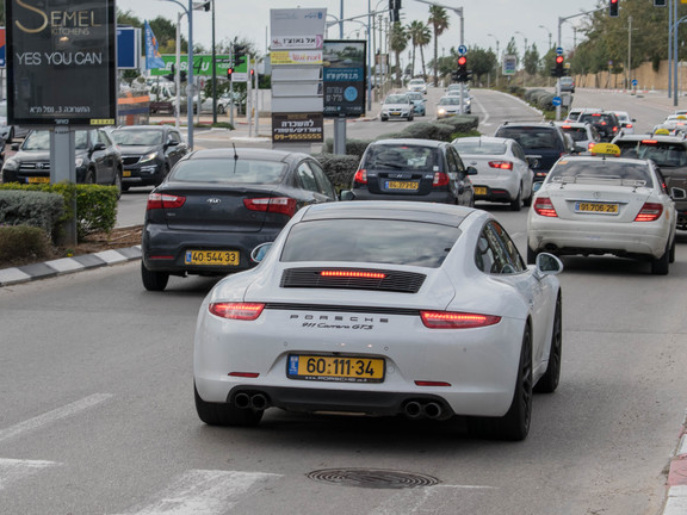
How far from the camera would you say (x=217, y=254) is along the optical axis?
1404cm

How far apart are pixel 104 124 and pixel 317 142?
53.9 ft

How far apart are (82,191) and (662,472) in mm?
13222

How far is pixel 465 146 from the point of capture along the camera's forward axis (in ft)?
95.3

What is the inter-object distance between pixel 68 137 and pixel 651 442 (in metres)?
12.7

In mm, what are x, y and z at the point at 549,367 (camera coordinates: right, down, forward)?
(1461, 783, 9189)

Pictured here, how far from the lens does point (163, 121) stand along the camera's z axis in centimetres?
7768

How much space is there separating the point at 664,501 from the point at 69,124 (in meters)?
13.6

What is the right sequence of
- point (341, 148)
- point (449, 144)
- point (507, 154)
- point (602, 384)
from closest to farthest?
point (602, 384) < point (449, 144) < point (507, 154) < point (341, 148)

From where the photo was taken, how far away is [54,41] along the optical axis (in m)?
18.2

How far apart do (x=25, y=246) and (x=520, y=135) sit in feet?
62.7

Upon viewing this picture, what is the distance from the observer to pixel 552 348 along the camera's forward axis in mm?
9235

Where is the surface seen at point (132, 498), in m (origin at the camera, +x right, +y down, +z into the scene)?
(-1.02, 1.17, 6.27)

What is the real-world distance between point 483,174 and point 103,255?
12241mm

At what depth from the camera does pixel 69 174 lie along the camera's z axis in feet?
61.3

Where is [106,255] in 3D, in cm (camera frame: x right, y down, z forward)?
(-330, -2, 1806)

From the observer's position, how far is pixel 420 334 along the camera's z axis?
6986 millimetres

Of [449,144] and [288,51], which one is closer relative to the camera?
[449,144]

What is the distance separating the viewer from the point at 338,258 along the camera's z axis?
7.54 meters

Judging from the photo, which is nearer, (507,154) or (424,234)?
(424,234)

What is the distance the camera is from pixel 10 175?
28.6 metres

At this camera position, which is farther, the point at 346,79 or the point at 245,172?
the point at 346,79

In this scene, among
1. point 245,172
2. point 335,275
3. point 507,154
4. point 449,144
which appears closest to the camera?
point 335,275
